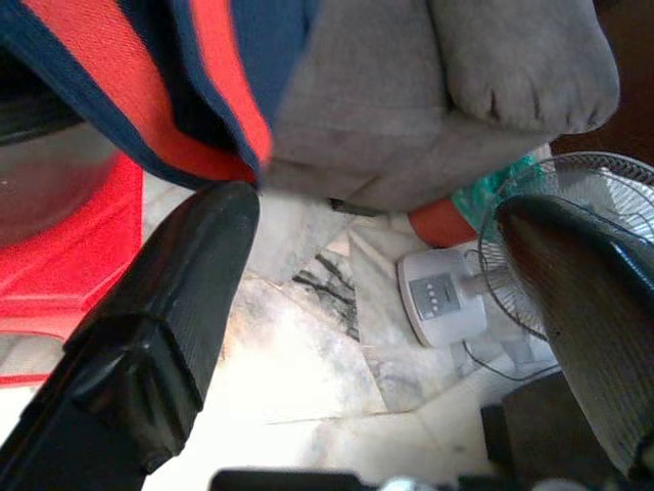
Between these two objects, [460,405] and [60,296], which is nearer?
[60,296]

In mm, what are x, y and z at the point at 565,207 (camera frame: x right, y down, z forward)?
(52, -7, 89)

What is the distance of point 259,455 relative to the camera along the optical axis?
701mm

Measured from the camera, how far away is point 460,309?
3.294ft

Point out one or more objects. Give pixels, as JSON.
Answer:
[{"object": "white fan", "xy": [480, 277]}]

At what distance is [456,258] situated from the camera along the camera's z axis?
3.498 feet

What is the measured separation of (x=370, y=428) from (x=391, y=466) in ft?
0.288

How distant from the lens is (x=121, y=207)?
1.004 ft

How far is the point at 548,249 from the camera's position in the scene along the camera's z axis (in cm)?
8.6

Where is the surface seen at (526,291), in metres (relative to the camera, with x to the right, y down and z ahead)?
(0.047, 0.012, 0.096)

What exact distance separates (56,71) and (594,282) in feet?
0.381

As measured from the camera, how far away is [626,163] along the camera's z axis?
2.155ft

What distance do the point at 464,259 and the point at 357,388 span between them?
1.495ft

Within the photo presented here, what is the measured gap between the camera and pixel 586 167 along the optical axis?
0.716 metres

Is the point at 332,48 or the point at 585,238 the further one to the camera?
the point at 332,48

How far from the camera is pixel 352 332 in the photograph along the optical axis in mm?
882

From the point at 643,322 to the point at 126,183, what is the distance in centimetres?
32.8

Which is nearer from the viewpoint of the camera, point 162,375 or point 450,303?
point 162,375
